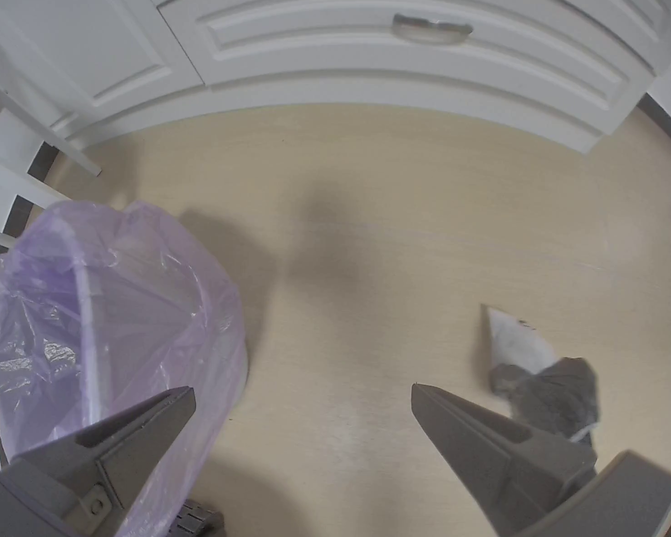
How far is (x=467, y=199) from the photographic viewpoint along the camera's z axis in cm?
33.8

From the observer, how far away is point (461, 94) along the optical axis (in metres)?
0.334

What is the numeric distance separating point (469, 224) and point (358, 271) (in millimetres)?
181

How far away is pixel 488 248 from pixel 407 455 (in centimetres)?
29.9

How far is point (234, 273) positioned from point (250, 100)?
1.189 ft

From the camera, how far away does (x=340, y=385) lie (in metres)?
0.282

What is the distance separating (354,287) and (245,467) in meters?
0.299

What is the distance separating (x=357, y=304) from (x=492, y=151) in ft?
1.173

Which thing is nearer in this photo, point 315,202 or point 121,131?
point 315,202

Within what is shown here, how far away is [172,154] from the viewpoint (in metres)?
0.412

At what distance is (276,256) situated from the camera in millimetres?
334

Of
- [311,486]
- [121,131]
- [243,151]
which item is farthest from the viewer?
[121,131]

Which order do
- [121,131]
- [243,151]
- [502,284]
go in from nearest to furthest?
[502,284], [243,151], [121,131]

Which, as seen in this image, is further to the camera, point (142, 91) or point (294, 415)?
point (142, 91)

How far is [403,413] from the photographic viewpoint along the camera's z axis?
0.267 meters

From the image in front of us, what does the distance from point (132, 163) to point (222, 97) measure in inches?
11.51

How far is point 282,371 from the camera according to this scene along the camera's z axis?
11.45 inches

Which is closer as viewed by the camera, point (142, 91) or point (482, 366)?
point (482, 366)

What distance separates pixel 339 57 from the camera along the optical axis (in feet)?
0.985

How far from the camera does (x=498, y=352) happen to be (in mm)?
252

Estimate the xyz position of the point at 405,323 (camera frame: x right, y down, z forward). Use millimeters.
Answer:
(92, 70, 298)

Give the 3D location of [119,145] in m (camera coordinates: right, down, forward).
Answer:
(-0.602, -0.365, 0.453)

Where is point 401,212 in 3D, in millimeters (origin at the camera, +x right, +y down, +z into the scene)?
(97, -81, 338)
